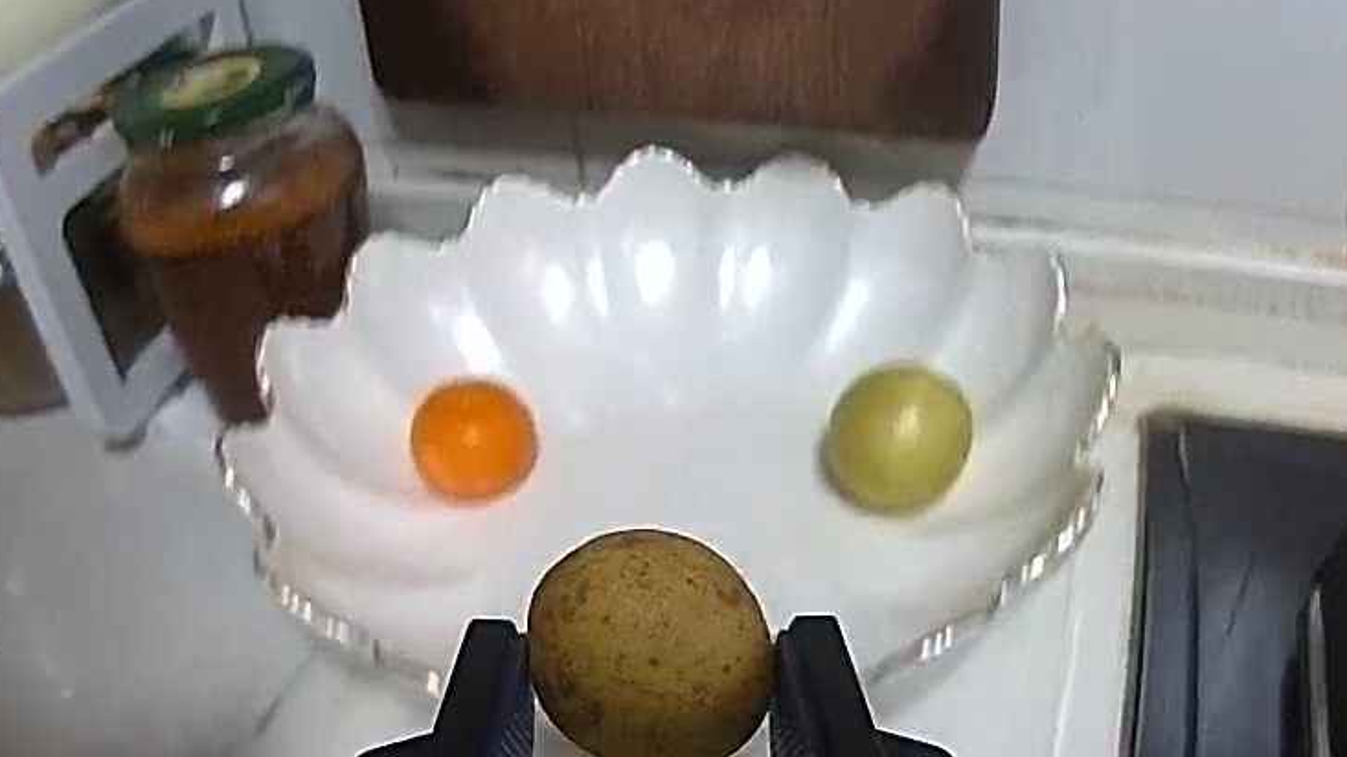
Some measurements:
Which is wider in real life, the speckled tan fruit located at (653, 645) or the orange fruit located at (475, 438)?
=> orange fruit
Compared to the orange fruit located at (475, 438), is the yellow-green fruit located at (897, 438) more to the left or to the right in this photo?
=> right
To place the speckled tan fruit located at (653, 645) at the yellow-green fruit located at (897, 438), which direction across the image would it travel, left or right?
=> right
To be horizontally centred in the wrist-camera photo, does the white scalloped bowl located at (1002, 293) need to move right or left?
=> left
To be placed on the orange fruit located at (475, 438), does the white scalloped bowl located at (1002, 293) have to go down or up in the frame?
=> down
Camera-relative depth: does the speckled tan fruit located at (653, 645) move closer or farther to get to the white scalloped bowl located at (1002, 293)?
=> farther
